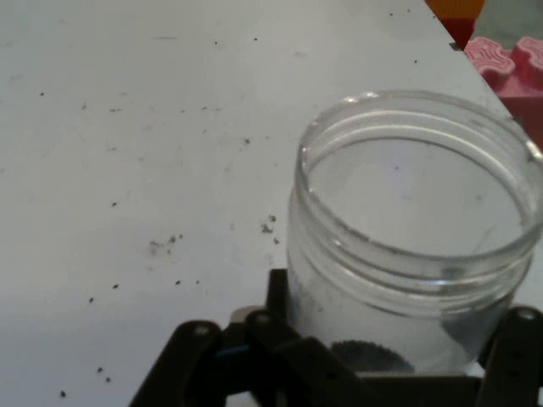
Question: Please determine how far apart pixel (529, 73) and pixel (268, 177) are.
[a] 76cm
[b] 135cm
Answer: a

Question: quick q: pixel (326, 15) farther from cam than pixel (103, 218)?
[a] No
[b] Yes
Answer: b

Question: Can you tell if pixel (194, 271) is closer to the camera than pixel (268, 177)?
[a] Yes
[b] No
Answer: a

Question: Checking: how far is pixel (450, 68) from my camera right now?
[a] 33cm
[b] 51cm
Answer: b

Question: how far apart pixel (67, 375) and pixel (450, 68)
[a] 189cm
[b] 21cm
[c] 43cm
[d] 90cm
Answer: c

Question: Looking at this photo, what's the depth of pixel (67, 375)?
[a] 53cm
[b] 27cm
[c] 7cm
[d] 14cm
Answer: b

